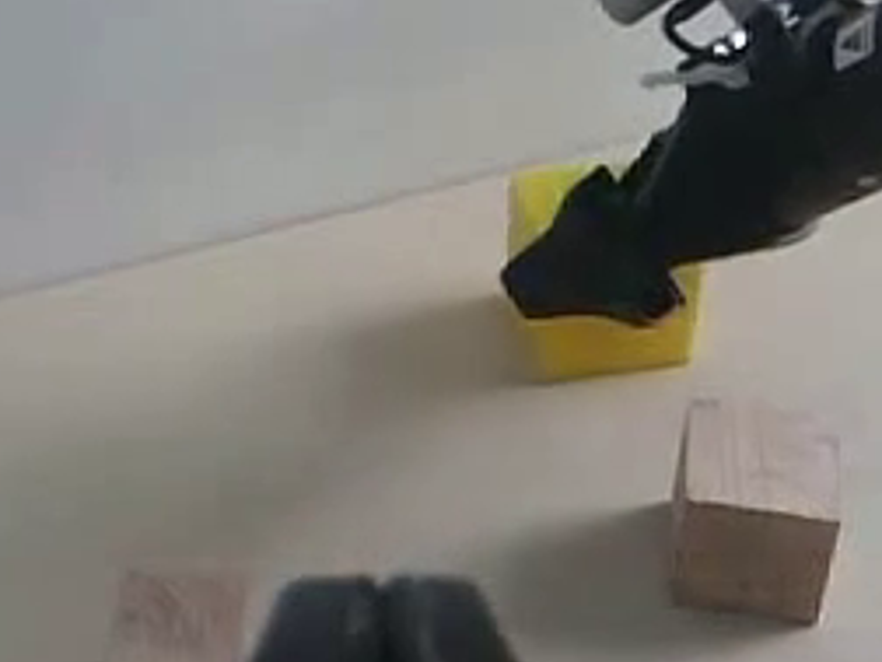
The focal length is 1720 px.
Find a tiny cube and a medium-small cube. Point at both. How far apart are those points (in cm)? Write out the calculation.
Tiny cube: pixel (754, 492), depth ≈ 55.2 cm
Medium-small cube: pixel (180, 639), depth ≈ 51.0 cm
Difference in the image plane ≈ 18.3 cm
Depth difference = 55.2 - 51.0 = 4.2 cm
Distance = sqrt(difference in the image plane^2 + depth difference^2) = sqrt(18.3^2 + 4.2^2) = 18.8 cm
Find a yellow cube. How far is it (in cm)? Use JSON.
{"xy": [582, 345], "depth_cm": 65.4}
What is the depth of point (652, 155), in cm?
58.5
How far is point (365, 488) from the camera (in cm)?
61.9
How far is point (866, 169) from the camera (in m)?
0.52
